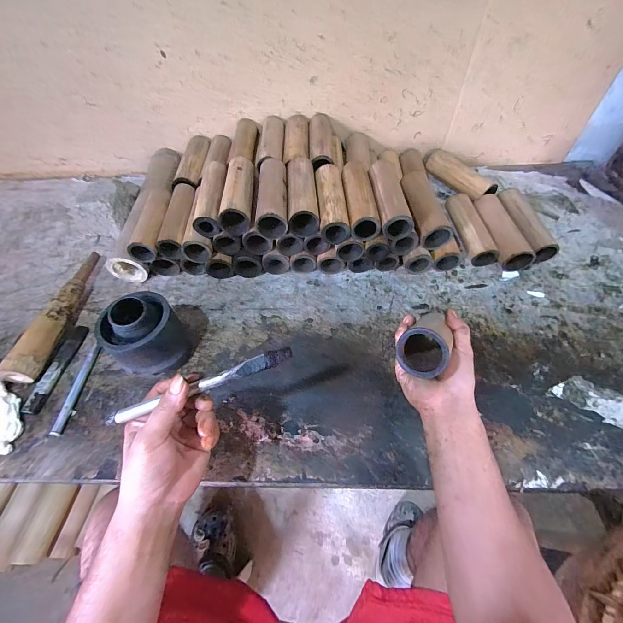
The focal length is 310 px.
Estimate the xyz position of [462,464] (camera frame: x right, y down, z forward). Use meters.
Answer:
(0.155, 0.156, 0.314)

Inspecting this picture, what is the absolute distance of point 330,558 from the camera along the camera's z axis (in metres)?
0.782

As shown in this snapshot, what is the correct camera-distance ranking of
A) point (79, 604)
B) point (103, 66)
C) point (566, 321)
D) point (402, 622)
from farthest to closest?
point (103, 66) → point (566, 321) → point (402, 622) → point (79, 604)

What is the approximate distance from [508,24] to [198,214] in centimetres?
68.9

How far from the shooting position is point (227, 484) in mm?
411

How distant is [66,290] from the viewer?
0.572 m

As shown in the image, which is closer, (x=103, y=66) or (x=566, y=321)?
(x=566, y=321)

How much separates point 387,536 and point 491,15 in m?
1.095

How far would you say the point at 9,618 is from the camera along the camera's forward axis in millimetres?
688

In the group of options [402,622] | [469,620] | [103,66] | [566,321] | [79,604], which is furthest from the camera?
[103,66]

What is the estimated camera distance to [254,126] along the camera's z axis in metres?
0.737

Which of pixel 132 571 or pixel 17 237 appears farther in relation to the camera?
pixel 17 237

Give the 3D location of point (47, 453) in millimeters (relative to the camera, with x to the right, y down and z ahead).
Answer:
(-376, 202, 438)

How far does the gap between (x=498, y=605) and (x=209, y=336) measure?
0.495 m

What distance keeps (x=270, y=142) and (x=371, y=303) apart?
1.332 feet

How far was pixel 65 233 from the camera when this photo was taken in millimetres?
709

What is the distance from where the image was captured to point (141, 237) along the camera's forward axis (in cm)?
56.9

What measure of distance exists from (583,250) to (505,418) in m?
0.429

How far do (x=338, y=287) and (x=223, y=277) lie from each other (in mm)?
237

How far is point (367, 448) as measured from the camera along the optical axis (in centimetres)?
43.2

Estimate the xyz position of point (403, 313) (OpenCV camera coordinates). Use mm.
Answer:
(170, 4, 569)

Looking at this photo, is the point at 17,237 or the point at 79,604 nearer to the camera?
the point at 79,604

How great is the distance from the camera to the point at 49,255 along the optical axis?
68.3cm
